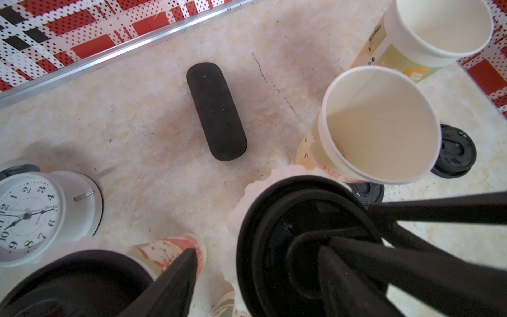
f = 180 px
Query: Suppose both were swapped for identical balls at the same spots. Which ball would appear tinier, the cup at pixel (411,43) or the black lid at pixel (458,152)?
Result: the black lid
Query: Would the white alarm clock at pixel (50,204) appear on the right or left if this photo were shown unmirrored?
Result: left
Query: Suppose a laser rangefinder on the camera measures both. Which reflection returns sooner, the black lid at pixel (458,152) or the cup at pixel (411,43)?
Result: the cup
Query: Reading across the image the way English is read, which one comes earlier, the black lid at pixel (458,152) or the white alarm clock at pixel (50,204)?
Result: the white alarm clock
